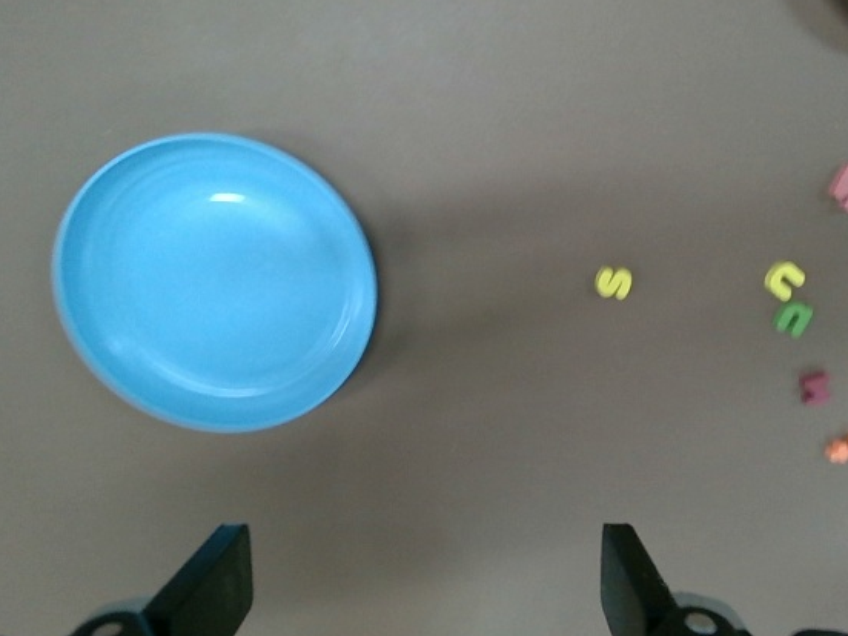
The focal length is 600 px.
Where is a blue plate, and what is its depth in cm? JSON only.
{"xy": [212, 271], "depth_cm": 39.6}
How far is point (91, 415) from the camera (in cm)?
42.2
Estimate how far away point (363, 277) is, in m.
0.398
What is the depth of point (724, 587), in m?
0.537
